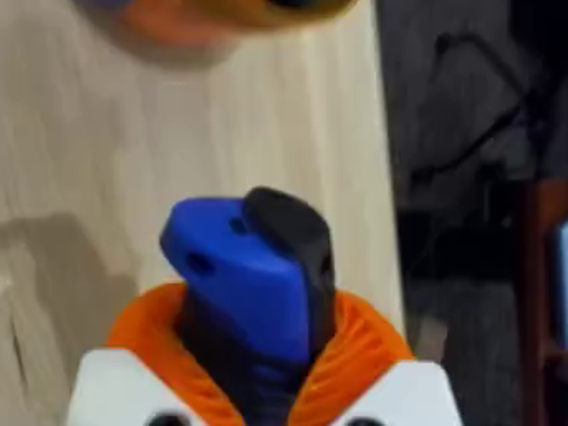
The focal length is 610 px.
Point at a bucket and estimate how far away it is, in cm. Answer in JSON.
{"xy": [192, 12], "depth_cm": 24.9}
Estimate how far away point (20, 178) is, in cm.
27.2
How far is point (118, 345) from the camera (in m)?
0.165
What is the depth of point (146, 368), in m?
0.155
